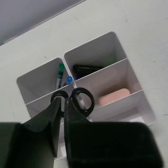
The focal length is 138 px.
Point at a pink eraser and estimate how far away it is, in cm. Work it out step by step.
Pixel: (114, 97)
Edge pixels: (99, 102), (129, 90)
Apparent size = sqrt((129 - 99)**2 + (102 - 90)**2) = 32 px
True size ~ 6.3 cm
Depth = focal length * true size / apparent size = 138 * 6.3 / 32 = 27.2 cm
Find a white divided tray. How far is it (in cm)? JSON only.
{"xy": [132, 74], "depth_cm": 22.5}
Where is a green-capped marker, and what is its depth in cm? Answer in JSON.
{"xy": [60, 74], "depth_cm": 25.9}
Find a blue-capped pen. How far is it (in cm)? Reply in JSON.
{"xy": [68, 80], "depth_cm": 22.4}
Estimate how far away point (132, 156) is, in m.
0.030
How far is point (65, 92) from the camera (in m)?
0.198
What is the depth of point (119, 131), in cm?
3.3
